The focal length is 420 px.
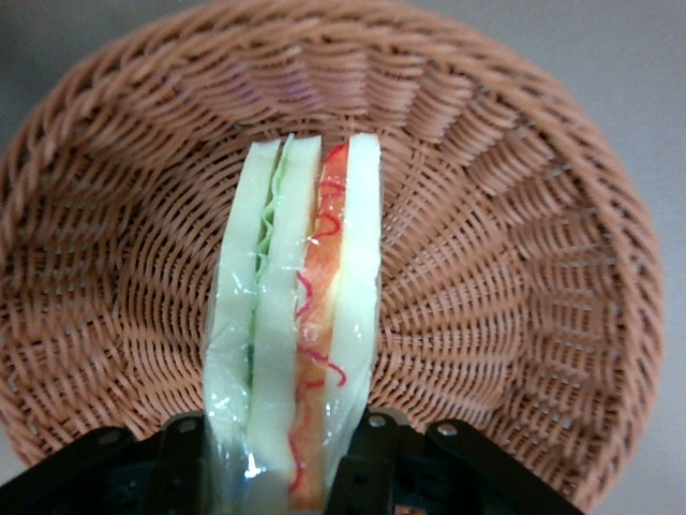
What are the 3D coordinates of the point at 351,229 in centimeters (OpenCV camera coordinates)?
(0.2, -1.1, 13.2)

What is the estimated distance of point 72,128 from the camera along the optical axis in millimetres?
153

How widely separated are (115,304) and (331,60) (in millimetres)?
166

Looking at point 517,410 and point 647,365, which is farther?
point 517,410

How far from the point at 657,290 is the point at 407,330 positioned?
0.347 ft

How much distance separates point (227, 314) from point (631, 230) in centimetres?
14.9

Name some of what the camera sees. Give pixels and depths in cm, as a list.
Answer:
- reddish-brown wicker basket (515, 268): 20.3 cm
- sandwich (295, 321): 12.2 cm

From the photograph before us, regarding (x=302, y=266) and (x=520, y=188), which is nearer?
(x=302, y=266)

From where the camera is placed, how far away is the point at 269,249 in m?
0.128

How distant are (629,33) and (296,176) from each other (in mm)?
169

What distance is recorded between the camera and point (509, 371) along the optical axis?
8.67 inches

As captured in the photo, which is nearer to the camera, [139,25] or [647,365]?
[647,365]

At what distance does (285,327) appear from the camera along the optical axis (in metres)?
0.121

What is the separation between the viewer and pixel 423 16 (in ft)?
0.456

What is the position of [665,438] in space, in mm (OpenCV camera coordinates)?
(189, 103, 245)

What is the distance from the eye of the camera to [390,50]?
0.145 m

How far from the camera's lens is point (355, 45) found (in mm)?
144

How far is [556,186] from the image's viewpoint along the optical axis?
16.2 cm
